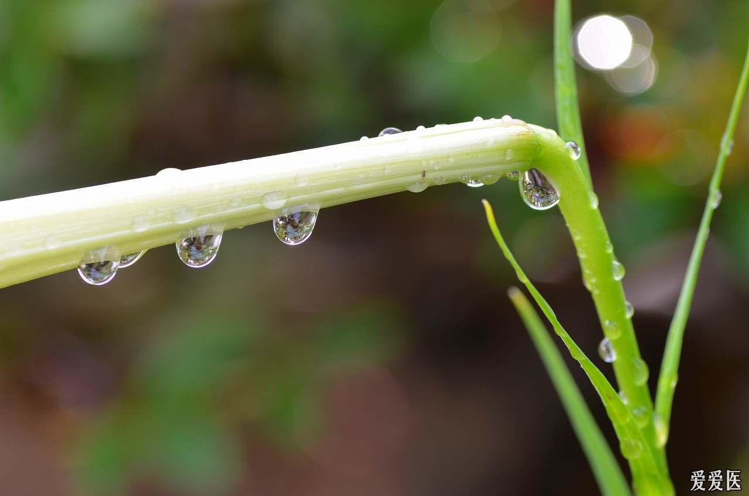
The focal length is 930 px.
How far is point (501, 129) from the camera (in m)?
0.06
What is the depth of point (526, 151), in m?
0.06
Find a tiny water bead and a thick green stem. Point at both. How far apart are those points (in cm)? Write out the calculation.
Tiny water bead: pixel (198, 249), depth ≈ 6.2 cm
Thick green stem: pixel (600, 276), depth ≈ 6.9 cm
Difference in the image plane ≈ 2.9 cm
Depth difference = 6.9 − 6.2 = 0.7 cm
Distance = √(difference in the image plane² + depth difference²) = √(2.9² + 0.7²) = 3.0 cm
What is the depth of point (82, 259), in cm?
5.7
